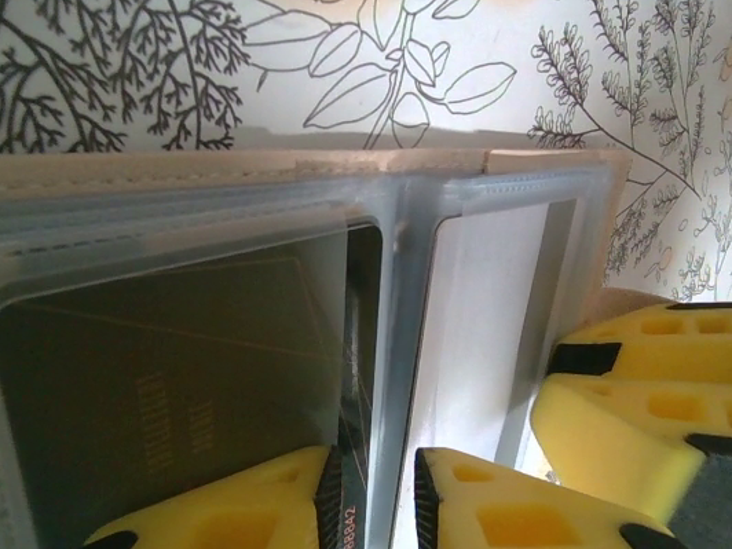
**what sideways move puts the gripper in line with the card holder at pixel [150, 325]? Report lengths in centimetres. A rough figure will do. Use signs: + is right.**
-3

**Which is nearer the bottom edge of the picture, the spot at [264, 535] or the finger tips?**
the spot at [264, 535]

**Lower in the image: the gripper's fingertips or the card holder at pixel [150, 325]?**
the gripper's fingertips

